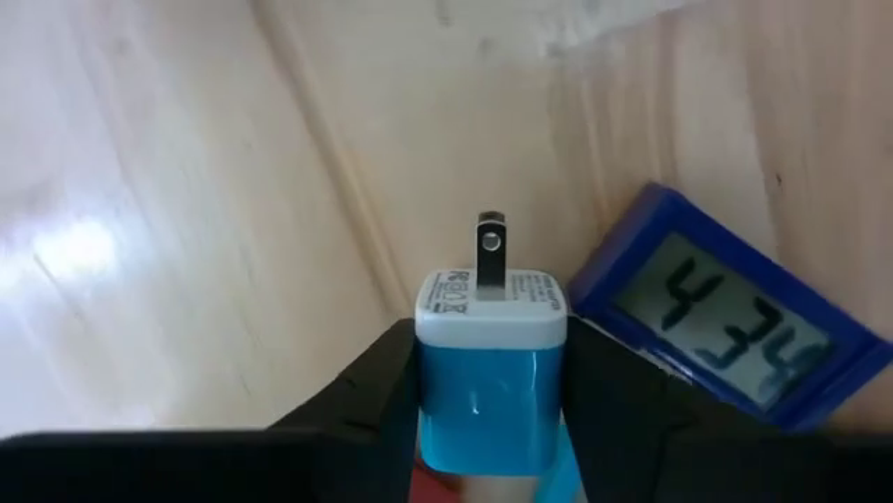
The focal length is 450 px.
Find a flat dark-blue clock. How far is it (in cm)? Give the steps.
Position in the image: (726, 329)
Edge pixels: (605, 239), (839, 403)
Apparent span = √((839 − 605)² + (403 − 239)²) = 286 px
True span ≈ 6.4 cm
Depth = focal length × true span / apparent span = 450 × 6.4 / 286 = 10.1 cm
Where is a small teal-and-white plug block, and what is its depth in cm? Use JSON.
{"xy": [491, 398], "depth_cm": 9.2}
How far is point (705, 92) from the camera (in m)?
0.101
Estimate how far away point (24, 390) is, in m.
0.151
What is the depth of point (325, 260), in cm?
12.5
